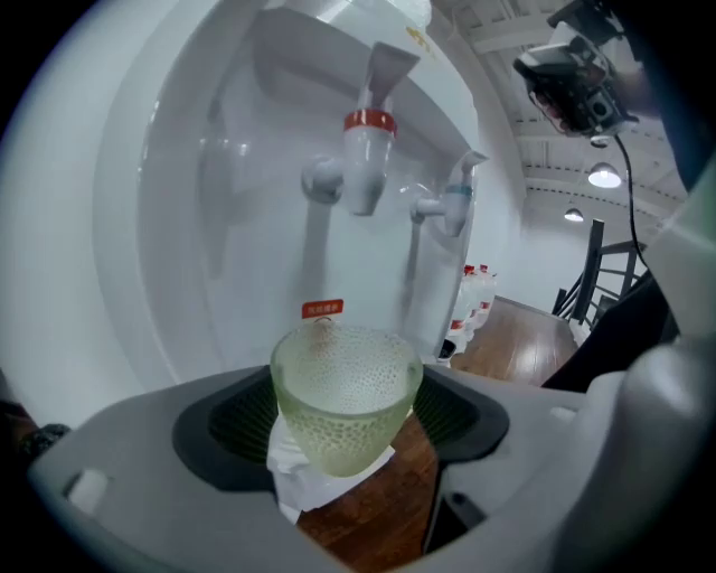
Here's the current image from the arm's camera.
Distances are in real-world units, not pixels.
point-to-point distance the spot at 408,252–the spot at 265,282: 15 centimetres
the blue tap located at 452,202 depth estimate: 14 centimetres
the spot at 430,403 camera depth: 7 centimetres
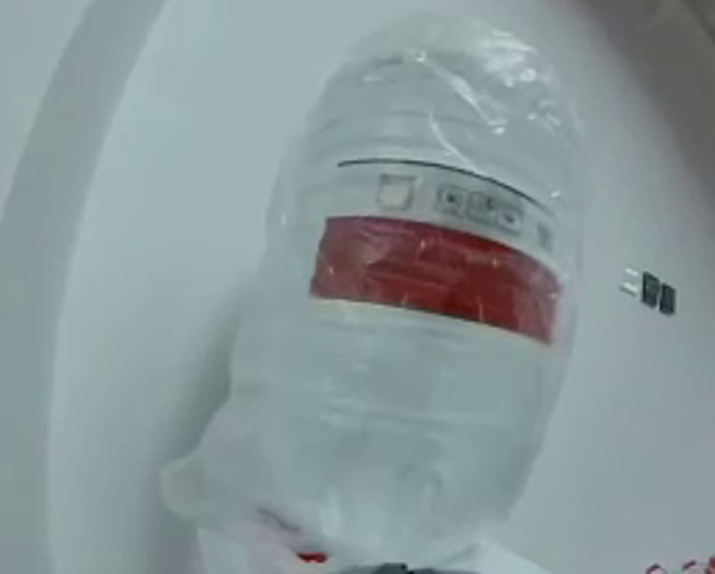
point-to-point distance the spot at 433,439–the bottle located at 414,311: 8 centimetres
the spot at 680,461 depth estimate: 107 centimetres
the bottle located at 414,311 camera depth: 26 centimetres
